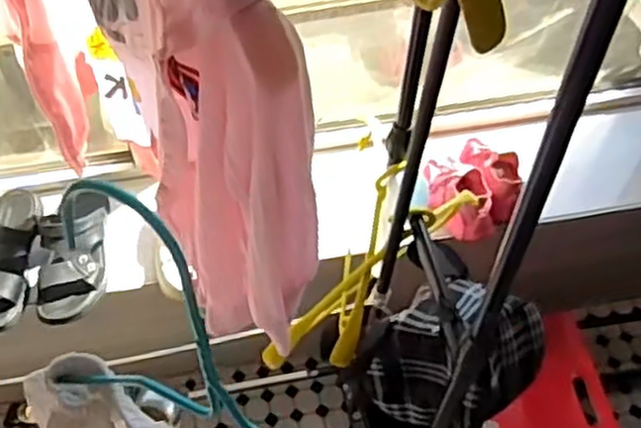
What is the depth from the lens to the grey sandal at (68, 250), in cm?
129.7
